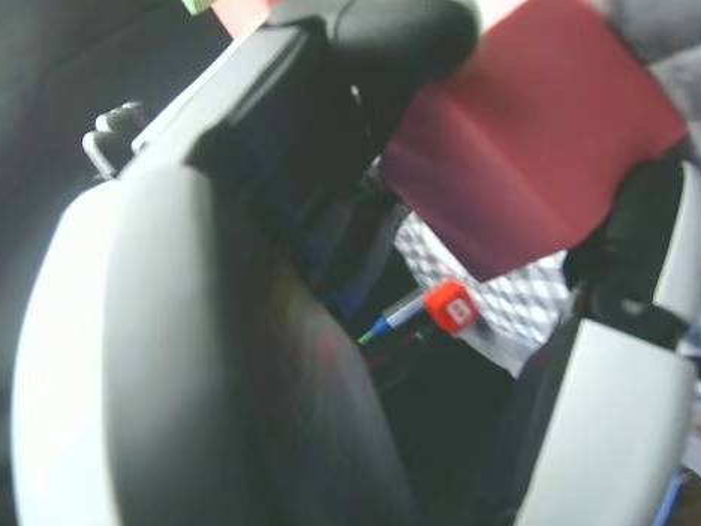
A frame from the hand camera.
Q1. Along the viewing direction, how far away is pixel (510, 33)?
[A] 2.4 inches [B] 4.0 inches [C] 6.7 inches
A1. [B] 4.0 inches

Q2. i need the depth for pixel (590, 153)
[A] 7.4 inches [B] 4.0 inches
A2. [B] 4.0 inches

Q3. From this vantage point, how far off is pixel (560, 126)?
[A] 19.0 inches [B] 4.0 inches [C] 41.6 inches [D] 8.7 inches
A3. [B] 4.0 inches

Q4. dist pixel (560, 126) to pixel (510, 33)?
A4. 0.8 inches.

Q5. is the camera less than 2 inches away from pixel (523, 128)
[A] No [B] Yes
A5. [A] No

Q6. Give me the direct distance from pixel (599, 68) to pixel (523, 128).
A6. 0.7 inches.

